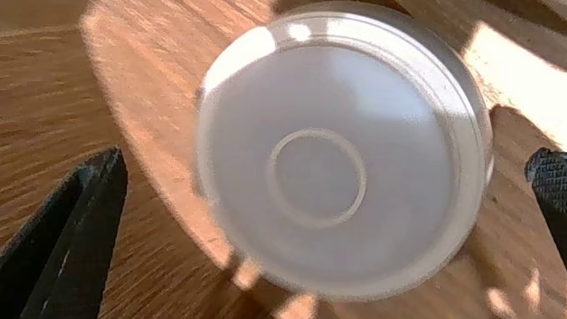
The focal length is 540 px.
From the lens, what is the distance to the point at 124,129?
218mm

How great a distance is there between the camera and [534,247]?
0.581 ft

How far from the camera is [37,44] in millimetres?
202

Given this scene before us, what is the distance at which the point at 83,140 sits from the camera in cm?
20.1

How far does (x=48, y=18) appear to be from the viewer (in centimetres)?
20.3
